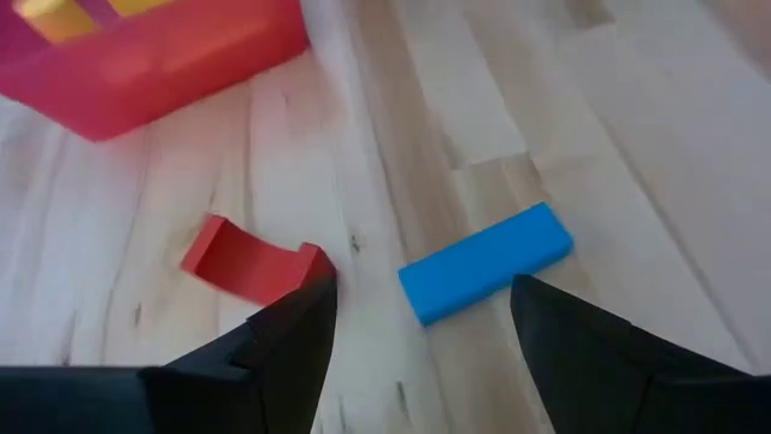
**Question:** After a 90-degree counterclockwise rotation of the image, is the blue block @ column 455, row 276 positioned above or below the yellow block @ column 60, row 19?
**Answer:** Above.

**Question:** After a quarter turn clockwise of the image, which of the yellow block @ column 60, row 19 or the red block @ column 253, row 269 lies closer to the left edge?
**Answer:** The red block.

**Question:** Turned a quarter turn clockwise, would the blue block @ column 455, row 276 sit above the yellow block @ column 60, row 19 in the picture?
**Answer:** No.

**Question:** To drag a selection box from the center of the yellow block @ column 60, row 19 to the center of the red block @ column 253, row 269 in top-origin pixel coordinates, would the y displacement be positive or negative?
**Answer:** Positive.

